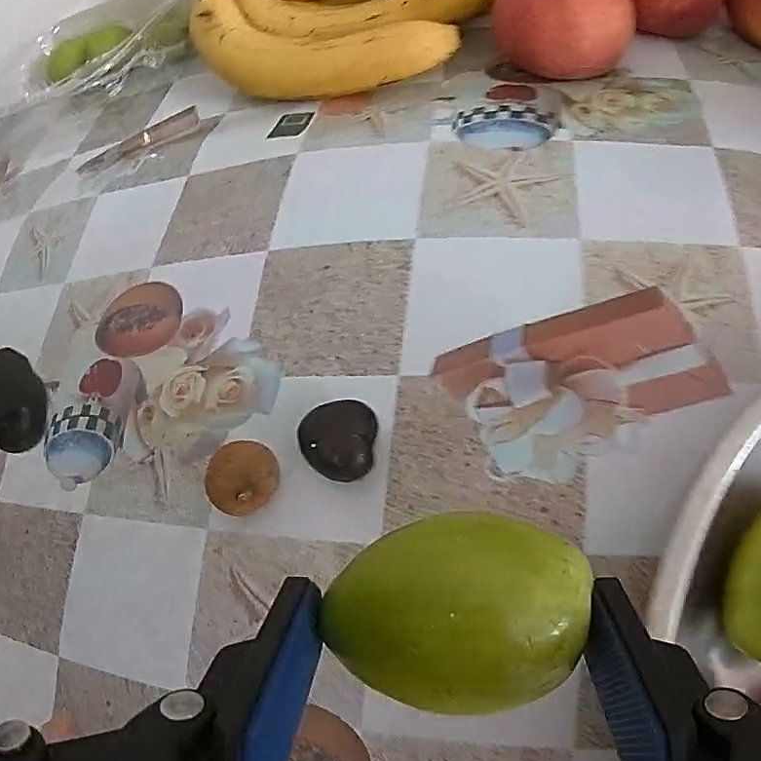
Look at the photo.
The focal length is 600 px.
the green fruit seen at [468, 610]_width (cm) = 5
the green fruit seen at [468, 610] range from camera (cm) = 10
